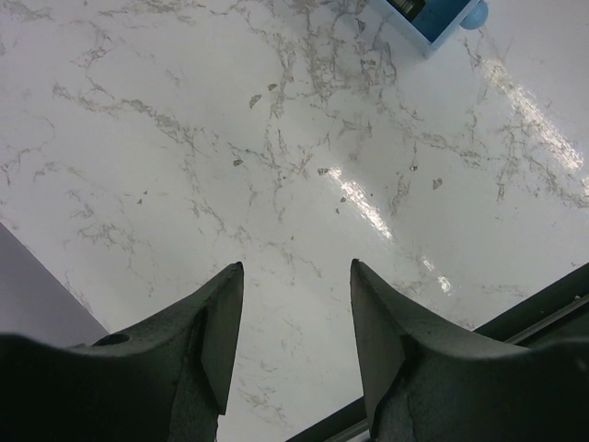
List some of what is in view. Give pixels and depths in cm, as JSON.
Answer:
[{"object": "light blue bin", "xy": [433, 14], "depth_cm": 28.3}]

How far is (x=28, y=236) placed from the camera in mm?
445

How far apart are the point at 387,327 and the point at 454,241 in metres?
0.278

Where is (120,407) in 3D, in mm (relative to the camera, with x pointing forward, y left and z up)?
(53, 27, -28)

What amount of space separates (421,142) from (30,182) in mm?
437

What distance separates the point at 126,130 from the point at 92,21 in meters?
0.106

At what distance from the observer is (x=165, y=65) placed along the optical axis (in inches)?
13.66

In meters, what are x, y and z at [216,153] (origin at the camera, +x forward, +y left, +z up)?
(0.361, 0.083, 0.069)

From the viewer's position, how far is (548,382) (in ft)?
0.117

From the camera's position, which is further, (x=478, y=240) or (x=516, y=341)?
(x=516, y=341)

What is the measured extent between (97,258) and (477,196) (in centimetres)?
42.2

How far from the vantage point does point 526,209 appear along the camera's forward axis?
31.3 cm

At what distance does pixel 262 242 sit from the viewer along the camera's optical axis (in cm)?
37.7

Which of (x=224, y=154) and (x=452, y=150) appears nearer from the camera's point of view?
(x=452, y=150)

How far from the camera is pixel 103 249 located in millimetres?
425

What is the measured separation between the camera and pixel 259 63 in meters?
0.328

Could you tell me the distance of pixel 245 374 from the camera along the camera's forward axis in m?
0.431
